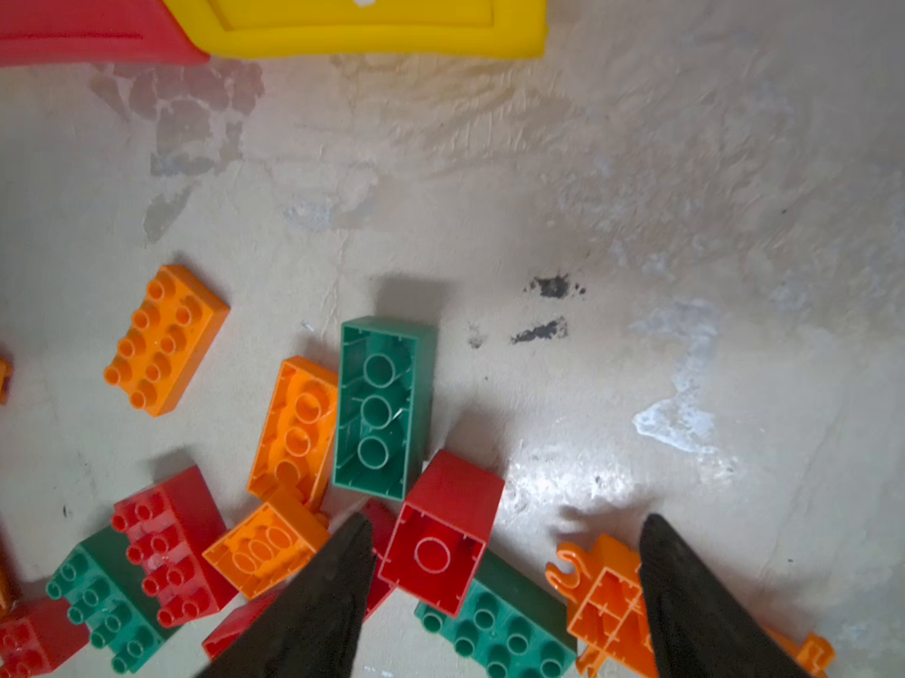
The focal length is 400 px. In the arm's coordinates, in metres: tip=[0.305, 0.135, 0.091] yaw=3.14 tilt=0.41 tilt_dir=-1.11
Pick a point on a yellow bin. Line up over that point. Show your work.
Yellow bin: at (240, 14)
Going straight down, the gripper lands at: (535, 428)
Offset right in the image ≈ -0.088 m
Offset up in the image ≈ 0.139 m
Image right, in the arm's axes = (cos(yaw), sin(yaw)) = (cos(3.14), sin(3.14)) = (-1.000, 0.002)
Image up, in the arm's axes = (-sin(yaw), cos(yaw)) = (-0.002, -1.000)
Move = offset right * image right + offset up * image up = -0.088 * (-1.000, 0.002) + 0.139 * (-0.002, -1.000) = (0.088, -0.139) m
Goal = tip + move = (0.305, 0.135) + (0.088, -0.139) = (0.393, -0.004) m
Length of the move = sqrt(0.088^2 + (-0.139)^2) = 0.165 m
Lined up before moving (within 0.02 m)? 0.165 >= 0.02, so no
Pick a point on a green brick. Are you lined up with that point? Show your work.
Green brick: at (95, 579)
Going straight down, the gripper lands at: (535, 428)
Offset right in the image ≈ -0.225 m
Offset up in the image ≈ -0.082 m
Image right, in the arm's axes = (cos(yaw), sin(yaw)) = (cos(3.14), sin(3.14)) = (-1.000, 0.002)
Image up, in the arm's axes = (-sin(yaw), cos(yaw)) = (-0.002, -1.000)
Move = offset right * image right + offset up * image up = -0.225 * (-1.000, 0.002) + (-0.082) * (-0.002, -1.000) = (0.225, 0.082) m
Goal = tip + move = (0.305, 0.135) + (0.225, 0.082) = (0.530, 0.217) m
Length of the move = sqrt(0.225^2 + 0.082^2) = 0.239 m
Lined up (within 0.02 m)? 0.239 >= 0.02, so no
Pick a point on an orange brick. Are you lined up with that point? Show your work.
Orange brick: at (181, 315)
Going straight down, the gripper lands at: (535, 428)
Offset right in the image ≈ -0.155 m
Offset up in the image ≈ 0.046 m
Image right, in the arm's axes = (cos(yaw), sin(yaw)) = (cos(3.14), sin(3.14)) = (-1.000, 0.002)
Image up, in the arm's axes = (-sin(yaw), cos(yaw)) = (-0.002, -1.000)
Move = offset right * image right + offset up * image up = -0.155 * (-1.000, 0.002) + 0.046 * (-0.002, -1.000) = (0.155, -0.046) m
Goal = tip + move = (0.305, 0.135) + (0.155, -0.046) = (0.460, 0.089) m
Length of the move = sqrt(0.155^2 + (-0.046)^2) = 0.162 m
Lined up (within 0.02 m)? 0.162 >= 0.02, so no
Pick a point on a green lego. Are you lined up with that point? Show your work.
Green lego: at (385, 346)
Going straight down, the gripper lands at: (535, 428)
Offset right in the image ≈ -0.057 m
Offset up in the image ≈ 0.035 m
Image right, in the arm's axes = (cos(yaw), sin(yaw)) = (cos(3.14), sin(3.14)) = (-1.000, 0.002)
Image up, in the arm's axes = (-sin(yaw), cos(yaw)) = (-0.002, -1.000)
Move = offset right * image right + offset up * image up = -0.057 * (-1.000, 0.002) + 0.035 * (-0.002, -1.000) = (0.057, -0.035) m
Goal = tip + move = (0.305, 0.135) + (0.057, -0.035) = (0.362, 0.100) m
Length of the move = sqrt(0.057^2 + (-0.035)^2) = 0.067 m
Lined up (within 0.02 m)? 0.067 >= 0.02, so no
